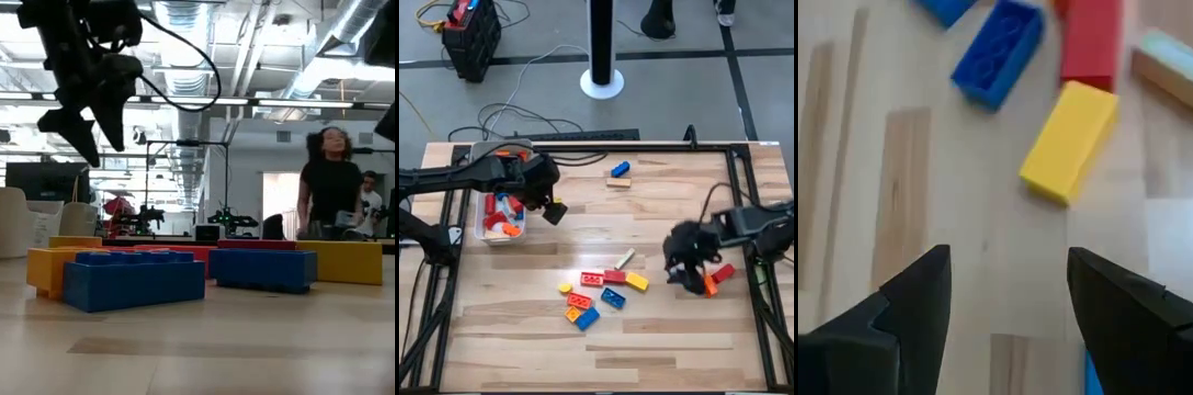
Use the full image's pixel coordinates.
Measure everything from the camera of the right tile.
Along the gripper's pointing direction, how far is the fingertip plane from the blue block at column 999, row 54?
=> 14cm more.
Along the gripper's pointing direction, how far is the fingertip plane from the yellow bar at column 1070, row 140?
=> 9cm more.
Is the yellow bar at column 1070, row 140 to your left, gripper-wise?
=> no
